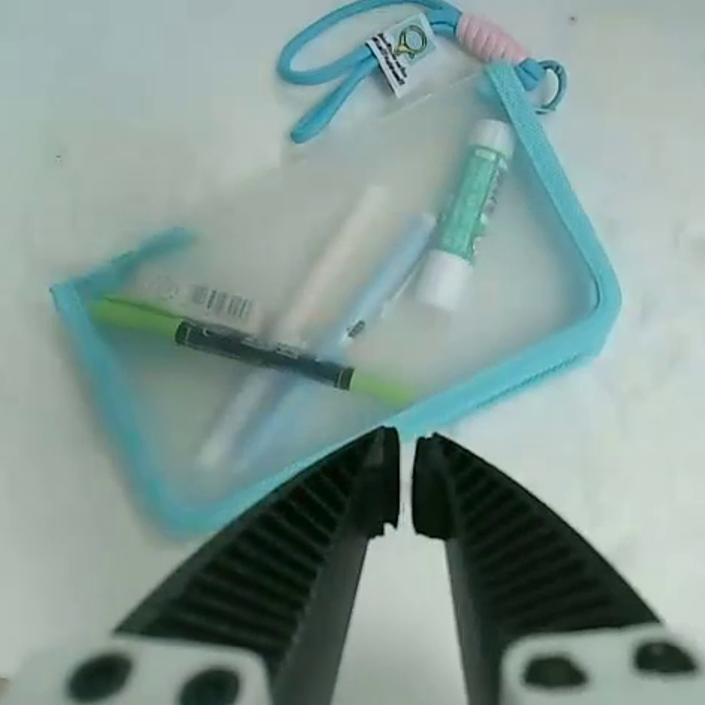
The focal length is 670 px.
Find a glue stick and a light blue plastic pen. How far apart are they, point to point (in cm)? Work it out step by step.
Glue stick: at (448, 265), depth ≈ 29.8 cm
Light blue plastic pen: at (398, 265), depth ≈ 30.0 cm
Gap in the image plane ≈ 2.2 cm
Depth gap = 30.0 − 29.8 = 0.2 cm
Distance = √(gap in the image plane² + depth gap²) = √(2.2² + 0.2²) = 2.2 cm
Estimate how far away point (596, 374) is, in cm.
28.7
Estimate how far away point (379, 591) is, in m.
0.28
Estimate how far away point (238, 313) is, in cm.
30.4
